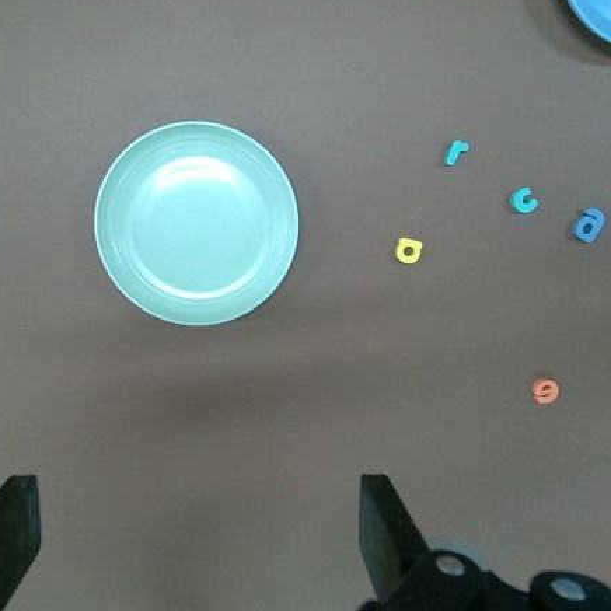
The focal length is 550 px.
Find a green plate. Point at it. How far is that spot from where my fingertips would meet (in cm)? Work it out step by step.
Where the fingertips would meet: at (201, 486), depth ≈ 16.4 cm
Green plate: at (195, 212), depth ≈ 54.4 cm
Forward = object depth − fingertip depth = 54.4 − 16.4 = 38.0 cm
Right of the fingertips ≈ -3.0 cm
Down from the fingertips ≈ -13.1 cm
Straight-line distance = √(forward² + right² + down²) = √(38.0² + (-3.0)² + (-13.1)²) = 40.3 cm
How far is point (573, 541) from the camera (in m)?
0.615
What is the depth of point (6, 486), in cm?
13.9
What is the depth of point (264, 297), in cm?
53.9
